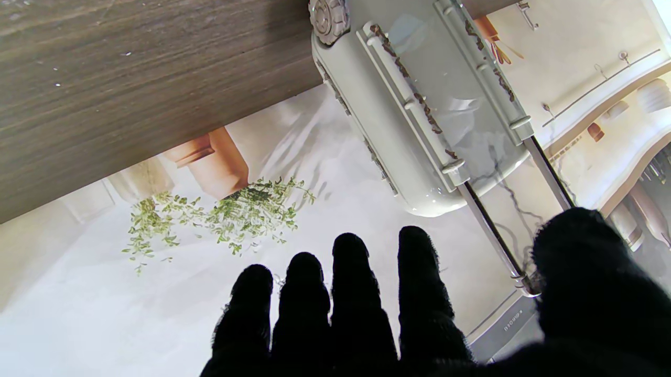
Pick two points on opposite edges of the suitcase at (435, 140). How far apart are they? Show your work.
Actual size ≈ 17.4 cm
Edge pixels: (380, 173), (514, 94)
Size in the image = √((514 − 380)² + (173 − 94)²) = 156 px
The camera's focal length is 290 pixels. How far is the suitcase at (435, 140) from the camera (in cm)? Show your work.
Depth = focal length × actual size / size in the image = 290 × 17.4 / 156 = 32.3 cm
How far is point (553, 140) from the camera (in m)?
0.66
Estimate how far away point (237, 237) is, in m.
0.47
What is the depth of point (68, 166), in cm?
36.0
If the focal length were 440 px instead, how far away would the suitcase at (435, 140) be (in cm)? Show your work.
Depth = focal length × actual size / size in the image = 440 × 17.4 / 156 = 49.1 cm
